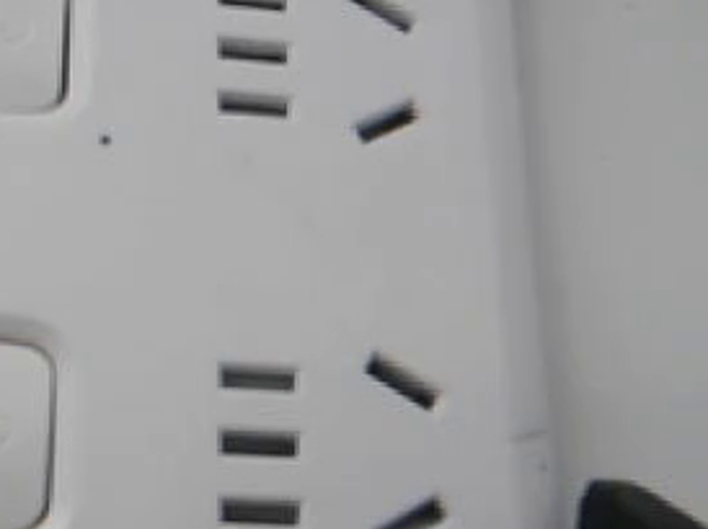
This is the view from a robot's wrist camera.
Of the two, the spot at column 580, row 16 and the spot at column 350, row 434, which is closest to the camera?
The spot at column 350, row 434.
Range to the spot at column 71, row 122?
125 mm.
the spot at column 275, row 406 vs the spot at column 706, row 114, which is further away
The spot at column 706, row 114.
